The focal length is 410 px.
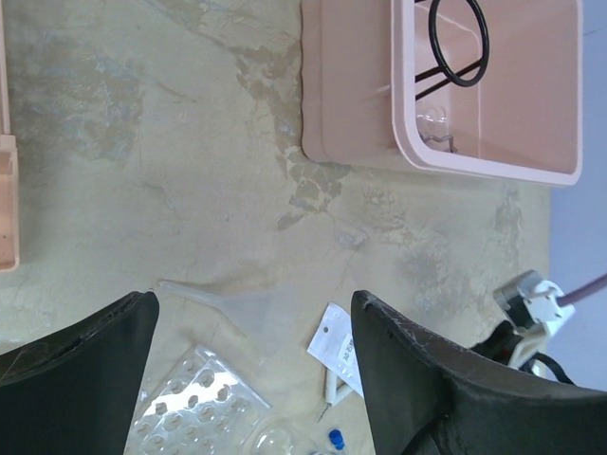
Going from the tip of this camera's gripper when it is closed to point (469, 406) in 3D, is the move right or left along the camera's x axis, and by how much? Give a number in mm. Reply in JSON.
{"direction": "right", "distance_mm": 44}

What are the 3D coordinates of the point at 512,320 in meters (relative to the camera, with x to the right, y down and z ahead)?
(0.159, 0.072, 0.322)

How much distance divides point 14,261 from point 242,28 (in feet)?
0.877

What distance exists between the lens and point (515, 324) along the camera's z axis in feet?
1.053

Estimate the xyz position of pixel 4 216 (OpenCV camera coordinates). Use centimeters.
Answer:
(-19.4, -0.7, 24.8)

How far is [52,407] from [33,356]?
0.039ft

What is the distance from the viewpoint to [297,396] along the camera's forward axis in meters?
0.398

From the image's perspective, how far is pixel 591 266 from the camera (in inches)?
27.65

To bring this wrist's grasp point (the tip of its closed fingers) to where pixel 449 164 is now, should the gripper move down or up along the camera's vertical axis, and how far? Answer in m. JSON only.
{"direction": "up", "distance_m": 0.072}

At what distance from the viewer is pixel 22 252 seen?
257 mm

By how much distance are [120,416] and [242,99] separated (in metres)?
0.303

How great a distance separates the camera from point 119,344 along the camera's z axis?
0.108m

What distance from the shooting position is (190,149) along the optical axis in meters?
0.331

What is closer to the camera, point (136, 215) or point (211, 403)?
point (136, 215)

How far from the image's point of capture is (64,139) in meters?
0.273

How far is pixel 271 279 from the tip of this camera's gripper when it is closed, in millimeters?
235

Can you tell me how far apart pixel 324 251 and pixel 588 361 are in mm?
557

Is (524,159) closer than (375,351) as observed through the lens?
No

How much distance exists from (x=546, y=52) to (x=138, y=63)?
0.428 meters

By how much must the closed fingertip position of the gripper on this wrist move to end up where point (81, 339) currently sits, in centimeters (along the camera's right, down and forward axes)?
(-3.2, 0.0, -5.8)

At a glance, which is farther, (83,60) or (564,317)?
(564,317)

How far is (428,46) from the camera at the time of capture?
51.5 cm

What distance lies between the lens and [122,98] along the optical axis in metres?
0.298

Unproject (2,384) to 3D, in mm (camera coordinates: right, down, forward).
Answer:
(-49, 25, 62)

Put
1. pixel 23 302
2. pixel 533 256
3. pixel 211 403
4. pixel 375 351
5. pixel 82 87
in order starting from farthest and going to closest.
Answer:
pixel 533 256, pixel 211 403, pixel 82 87, pixel 23 302, pixel 375 351

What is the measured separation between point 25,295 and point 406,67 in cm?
29.6

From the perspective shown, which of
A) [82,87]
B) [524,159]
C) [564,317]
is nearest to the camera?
[82,87]
